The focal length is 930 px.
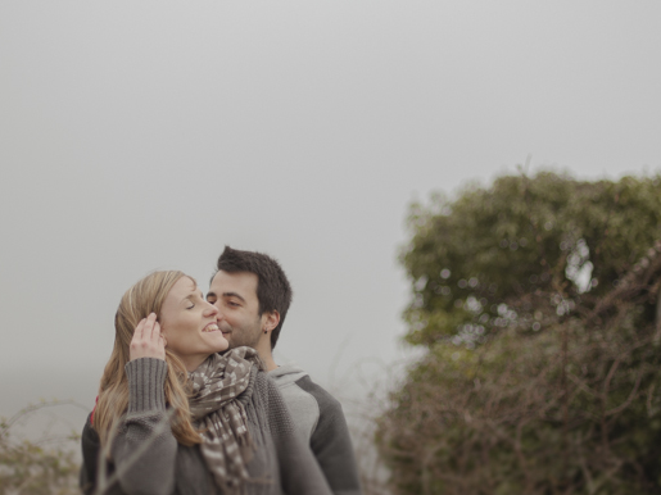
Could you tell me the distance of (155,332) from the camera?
2.51 meters

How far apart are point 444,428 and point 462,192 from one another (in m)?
8.74

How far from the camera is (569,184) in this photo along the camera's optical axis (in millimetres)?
16322

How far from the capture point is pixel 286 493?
8.12 feet

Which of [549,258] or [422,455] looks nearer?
[422,455]

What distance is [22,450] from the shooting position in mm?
6885

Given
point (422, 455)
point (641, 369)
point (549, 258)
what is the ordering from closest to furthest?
point (422, 455)
point (641, 369)
point (549, 258)

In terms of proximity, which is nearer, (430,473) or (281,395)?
(281,395)

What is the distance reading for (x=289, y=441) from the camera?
8.16ft

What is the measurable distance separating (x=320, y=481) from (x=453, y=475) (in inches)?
233

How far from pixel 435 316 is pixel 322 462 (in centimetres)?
1292

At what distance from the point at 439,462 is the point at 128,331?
6114mm

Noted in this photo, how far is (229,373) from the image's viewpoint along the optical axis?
100 inches

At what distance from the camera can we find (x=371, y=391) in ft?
28.1

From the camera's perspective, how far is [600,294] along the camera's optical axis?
14241 mm

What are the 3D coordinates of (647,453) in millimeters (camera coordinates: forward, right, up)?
(9577, 3093, -2021)

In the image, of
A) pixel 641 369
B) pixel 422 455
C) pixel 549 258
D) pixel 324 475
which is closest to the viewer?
pixel 324 475

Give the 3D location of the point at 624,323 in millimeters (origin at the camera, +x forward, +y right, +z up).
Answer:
(9949, 2998, -780)

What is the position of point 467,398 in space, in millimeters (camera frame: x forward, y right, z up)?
(8755, 1246, -1382)

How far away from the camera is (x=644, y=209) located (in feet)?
51.4

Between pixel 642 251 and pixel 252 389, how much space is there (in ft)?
44.5

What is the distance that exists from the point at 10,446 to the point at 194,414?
495cm
